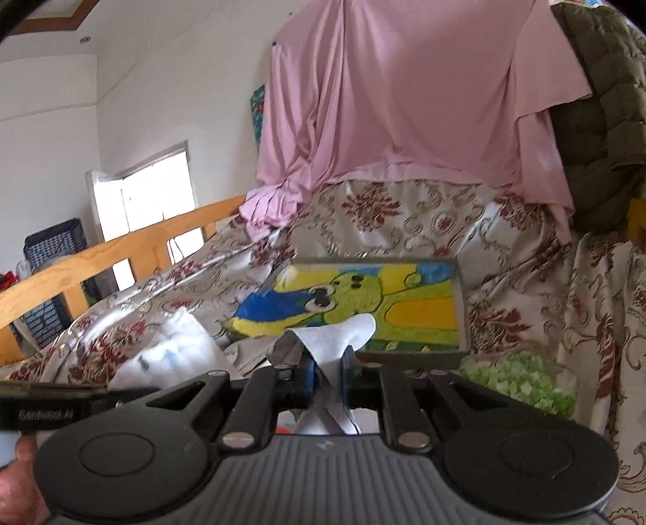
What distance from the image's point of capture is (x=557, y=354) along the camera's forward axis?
0.950 feet

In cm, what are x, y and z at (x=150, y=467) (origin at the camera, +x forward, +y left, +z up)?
(4.1, 3.3, -3.5)

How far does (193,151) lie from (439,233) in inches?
55.57

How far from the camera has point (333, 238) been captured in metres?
0.67

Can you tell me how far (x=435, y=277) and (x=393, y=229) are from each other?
17.1 centimetres

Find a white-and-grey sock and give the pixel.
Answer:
(335, 335)

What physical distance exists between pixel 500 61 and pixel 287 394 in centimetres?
114.7

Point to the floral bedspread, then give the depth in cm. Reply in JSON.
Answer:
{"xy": [423, 218], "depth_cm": 64.5}

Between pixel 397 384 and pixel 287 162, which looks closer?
pixel 397 384

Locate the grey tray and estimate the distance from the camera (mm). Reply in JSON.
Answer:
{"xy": [462, 311], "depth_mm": 420}

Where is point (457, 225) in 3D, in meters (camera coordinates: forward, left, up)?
(0.582, -0.274, 0.118)

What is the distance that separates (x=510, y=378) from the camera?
251mm

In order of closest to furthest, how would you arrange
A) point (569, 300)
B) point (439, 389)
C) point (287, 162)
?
point (439, 389) → point (569, 300) → point (287, 162)

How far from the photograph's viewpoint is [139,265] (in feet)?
1.97

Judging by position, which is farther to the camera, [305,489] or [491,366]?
[491,366]

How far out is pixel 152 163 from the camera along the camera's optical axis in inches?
62.38

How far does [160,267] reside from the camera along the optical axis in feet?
2.16

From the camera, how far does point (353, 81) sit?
3.037ft

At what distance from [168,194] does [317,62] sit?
120.2 cm

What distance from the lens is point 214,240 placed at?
2.467ft
